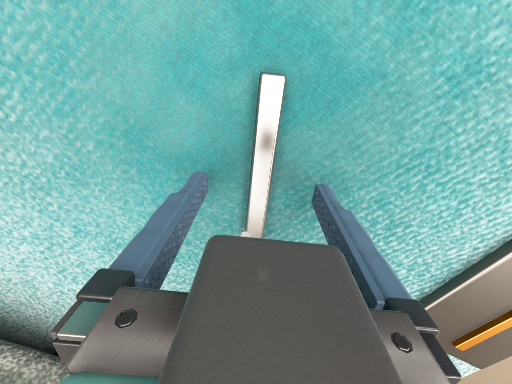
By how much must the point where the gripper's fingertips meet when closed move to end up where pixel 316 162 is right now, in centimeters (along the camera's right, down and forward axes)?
(4.4, -2.0, 0.5)

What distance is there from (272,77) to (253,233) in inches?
4.94

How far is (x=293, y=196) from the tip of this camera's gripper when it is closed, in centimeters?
3.6

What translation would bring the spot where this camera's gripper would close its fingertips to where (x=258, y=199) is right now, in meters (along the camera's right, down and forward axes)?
(-0.002, 0.009, 0.013)

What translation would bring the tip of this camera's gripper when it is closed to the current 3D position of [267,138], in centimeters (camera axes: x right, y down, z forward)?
(0.4, -3.5, -1.0)

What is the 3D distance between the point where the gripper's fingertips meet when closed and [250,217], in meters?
0.034

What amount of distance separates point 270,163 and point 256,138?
0.022 meters

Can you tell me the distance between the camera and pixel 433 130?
160 mm

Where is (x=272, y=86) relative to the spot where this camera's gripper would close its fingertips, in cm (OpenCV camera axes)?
(0.7, -6.6, -2.6)

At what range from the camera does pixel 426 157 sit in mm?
170

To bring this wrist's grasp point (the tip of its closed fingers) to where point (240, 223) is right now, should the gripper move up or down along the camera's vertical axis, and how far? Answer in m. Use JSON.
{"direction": "down", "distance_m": 0.032}

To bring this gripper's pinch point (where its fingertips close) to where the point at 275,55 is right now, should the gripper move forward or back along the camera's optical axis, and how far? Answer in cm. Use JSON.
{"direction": "back", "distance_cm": 2.7}

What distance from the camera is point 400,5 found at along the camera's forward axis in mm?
129

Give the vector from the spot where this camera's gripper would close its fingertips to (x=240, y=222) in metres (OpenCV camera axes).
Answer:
(-0.018, 0.031, 0.034)

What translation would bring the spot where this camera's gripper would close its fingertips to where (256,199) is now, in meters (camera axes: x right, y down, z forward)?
(-0.003, 0.009, 0.013)

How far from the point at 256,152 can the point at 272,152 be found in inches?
0.47

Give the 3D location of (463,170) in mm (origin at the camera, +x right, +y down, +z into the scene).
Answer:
(164, -17, 174)

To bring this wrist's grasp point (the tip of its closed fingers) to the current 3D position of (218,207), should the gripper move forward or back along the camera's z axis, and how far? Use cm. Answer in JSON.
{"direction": "forward", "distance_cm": 2.7}

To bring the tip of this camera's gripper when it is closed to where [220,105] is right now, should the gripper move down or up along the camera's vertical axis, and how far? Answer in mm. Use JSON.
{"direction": "up", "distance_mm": 59}

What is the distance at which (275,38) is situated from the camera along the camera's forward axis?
5.42 inches
